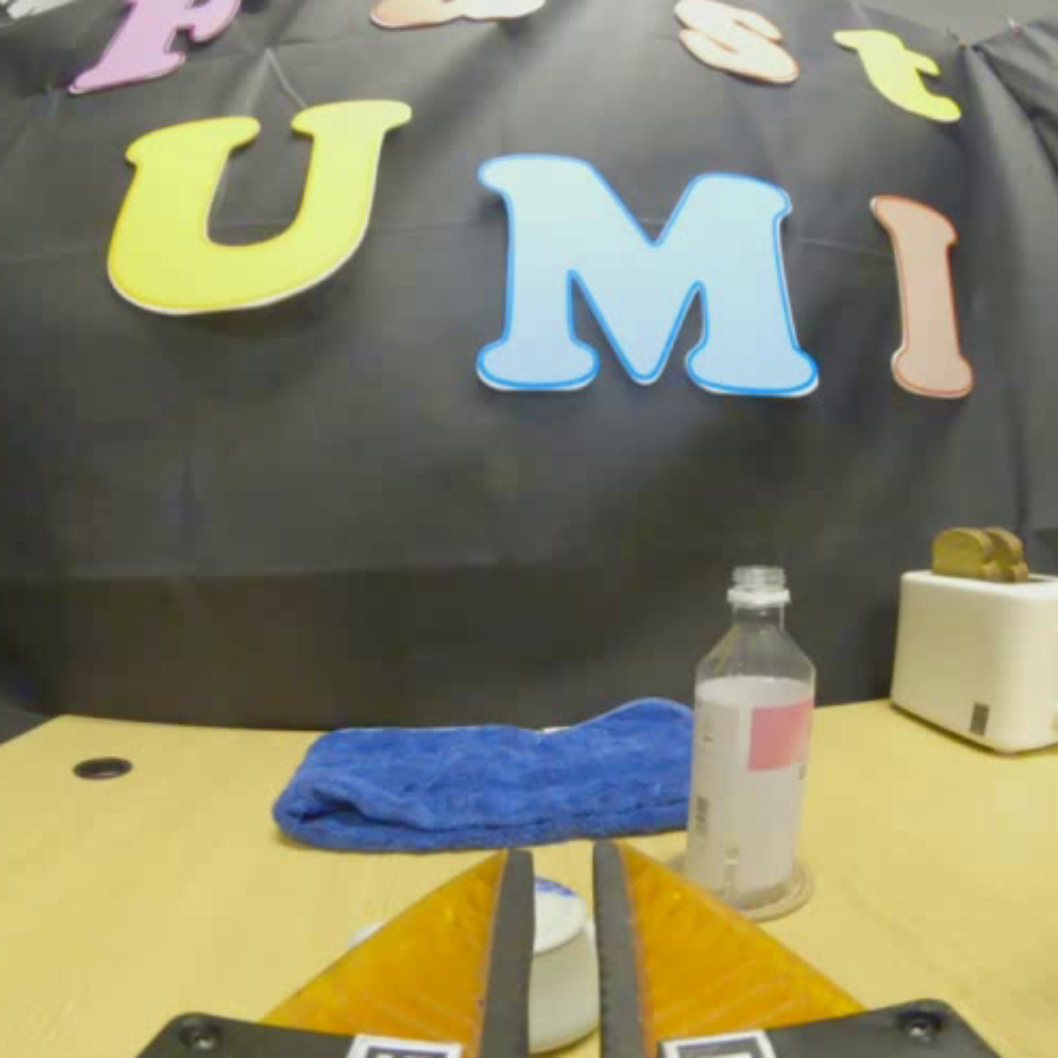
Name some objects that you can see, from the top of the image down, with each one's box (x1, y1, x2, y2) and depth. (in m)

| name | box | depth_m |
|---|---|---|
| yellow letter U | [106, 100, 410, 314] | 0.592 |
| blue letter M | [478, 155, 818, 397] | 0.699 |
| clear plastic bottle | [684, 565, 816, 918] | 0.315 |
| blue towel | [274, 699, 693, 852] | 0.494 |

